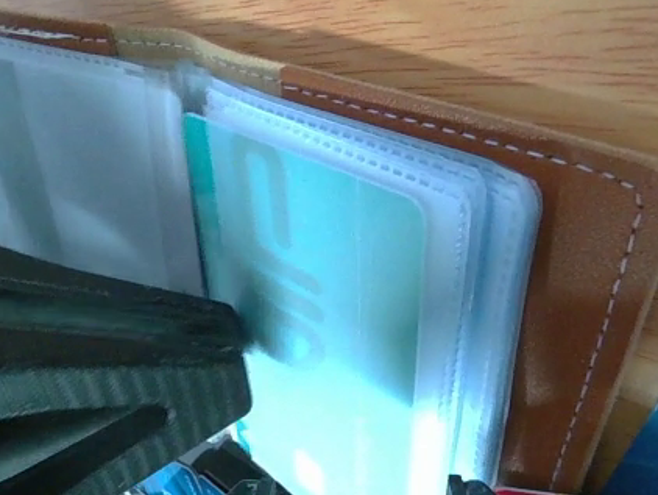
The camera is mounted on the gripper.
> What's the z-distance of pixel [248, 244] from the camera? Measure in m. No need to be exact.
0.11 m
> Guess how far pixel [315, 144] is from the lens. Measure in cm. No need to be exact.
9 cm
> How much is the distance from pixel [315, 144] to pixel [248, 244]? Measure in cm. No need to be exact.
3 cm
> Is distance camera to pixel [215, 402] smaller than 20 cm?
Yes
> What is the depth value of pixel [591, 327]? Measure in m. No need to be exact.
0.08 m
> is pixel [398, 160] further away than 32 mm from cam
Yes
